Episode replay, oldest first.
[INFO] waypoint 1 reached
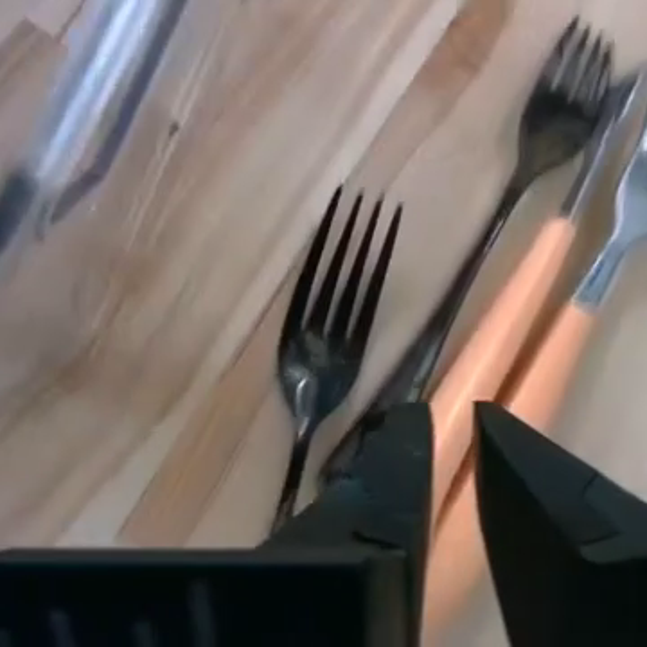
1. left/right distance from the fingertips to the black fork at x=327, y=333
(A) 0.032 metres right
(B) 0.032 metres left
B
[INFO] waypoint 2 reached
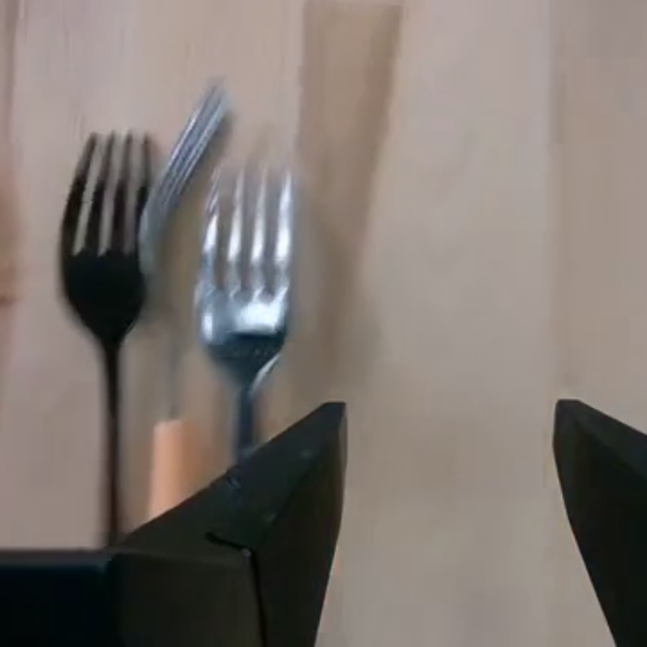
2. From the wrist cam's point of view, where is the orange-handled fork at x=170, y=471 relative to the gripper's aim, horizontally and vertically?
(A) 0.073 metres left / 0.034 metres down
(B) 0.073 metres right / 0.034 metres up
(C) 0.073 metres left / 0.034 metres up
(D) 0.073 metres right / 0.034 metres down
A
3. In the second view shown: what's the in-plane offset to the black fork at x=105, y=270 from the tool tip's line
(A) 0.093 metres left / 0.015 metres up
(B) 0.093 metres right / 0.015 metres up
A
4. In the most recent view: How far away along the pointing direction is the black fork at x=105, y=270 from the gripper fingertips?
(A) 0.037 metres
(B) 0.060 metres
B
